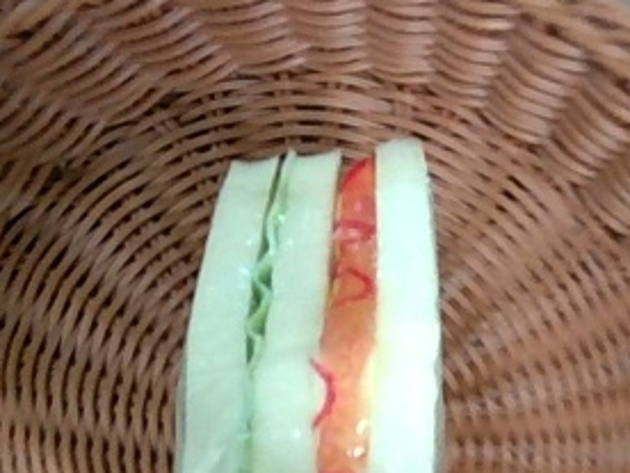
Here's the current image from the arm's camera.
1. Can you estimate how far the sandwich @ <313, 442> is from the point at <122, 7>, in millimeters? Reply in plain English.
The segment joining the point at <122, 7> and the sandwich @ <313, 442> has a length of 129 mm.
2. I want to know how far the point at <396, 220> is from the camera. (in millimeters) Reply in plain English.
The point at <396, 220> lies at roughly 171 mm from the camera.
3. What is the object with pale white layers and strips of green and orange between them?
A sandwich
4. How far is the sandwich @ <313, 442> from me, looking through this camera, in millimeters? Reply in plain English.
From the viewpoint of this photo, the sandwich @ <313, 442> is 151 mm away.
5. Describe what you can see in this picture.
A wrapped sandwich with pale bread and green and orange-red fillings sits in a brown woven basket.
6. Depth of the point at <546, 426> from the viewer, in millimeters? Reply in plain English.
The point at <546, 426> appears at a camera distance of 259 mm.
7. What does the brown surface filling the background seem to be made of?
Woven wicker or rattan-like strands
